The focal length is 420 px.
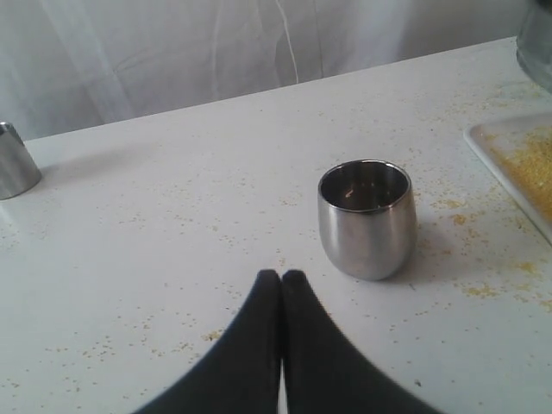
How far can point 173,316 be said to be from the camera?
0.327m

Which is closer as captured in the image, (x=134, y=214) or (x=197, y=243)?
(x=197, y=243)

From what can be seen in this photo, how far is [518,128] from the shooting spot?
468 mm

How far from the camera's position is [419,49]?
2.502ft

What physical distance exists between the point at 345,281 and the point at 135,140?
43.4 centimetres

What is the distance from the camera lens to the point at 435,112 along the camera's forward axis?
1.757 ft

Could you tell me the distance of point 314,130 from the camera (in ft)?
1.815

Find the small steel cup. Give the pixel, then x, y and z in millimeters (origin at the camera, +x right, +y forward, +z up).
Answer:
[366,220], at (61, 283, -21)

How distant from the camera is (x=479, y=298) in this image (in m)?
0.293

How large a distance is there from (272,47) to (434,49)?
0.946 feet

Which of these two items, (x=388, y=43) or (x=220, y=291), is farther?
(x=388, y=43)

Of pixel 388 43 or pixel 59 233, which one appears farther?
pixel 388 43

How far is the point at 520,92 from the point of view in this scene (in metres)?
0.543

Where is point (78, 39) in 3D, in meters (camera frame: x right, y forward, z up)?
(-0.327, 0.713, 0.248)

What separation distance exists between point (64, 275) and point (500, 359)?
0.356 m

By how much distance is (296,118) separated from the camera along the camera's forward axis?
598 mm

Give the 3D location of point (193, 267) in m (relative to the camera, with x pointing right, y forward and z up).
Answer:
(-0.071, 0.370, -0.069)

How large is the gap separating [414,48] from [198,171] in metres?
0.476
